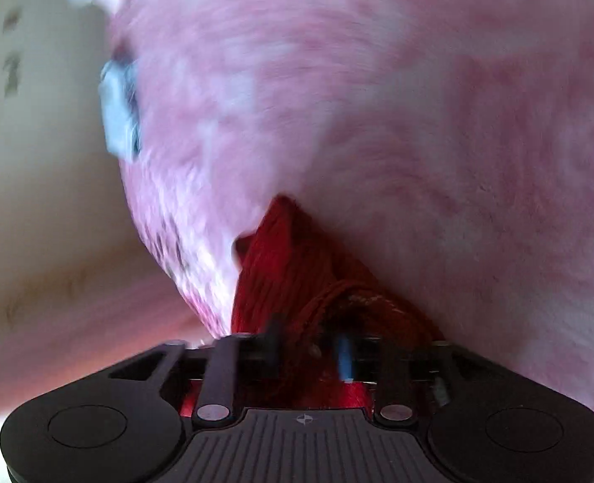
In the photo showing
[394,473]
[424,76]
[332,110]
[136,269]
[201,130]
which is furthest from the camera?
[136,269]

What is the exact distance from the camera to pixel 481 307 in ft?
0.494

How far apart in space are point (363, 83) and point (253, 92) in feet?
0.420

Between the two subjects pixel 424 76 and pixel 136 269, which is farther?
pixel 136 269

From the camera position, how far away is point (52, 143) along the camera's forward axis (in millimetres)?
1208

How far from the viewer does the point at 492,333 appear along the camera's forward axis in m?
0.147

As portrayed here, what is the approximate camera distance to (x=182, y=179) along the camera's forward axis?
0.483 m

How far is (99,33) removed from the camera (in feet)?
3.695

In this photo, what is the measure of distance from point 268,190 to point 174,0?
32.4 centimetres

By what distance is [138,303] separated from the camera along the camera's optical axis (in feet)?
4.171

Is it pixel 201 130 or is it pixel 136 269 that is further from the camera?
pixel 136 269

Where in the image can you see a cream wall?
(34, 167)

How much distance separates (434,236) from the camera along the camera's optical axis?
0.165 m

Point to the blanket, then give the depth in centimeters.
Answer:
[431, 126], 14.2 centimeters

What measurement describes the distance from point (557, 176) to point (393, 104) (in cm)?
9.6

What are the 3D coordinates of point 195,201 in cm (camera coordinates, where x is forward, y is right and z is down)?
(46.3, -16.0, -6.3)

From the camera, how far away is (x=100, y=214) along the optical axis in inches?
59.01

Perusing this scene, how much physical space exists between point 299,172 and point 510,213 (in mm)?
161

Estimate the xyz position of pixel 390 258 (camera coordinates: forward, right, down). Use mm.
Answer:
(195, 61, 11)
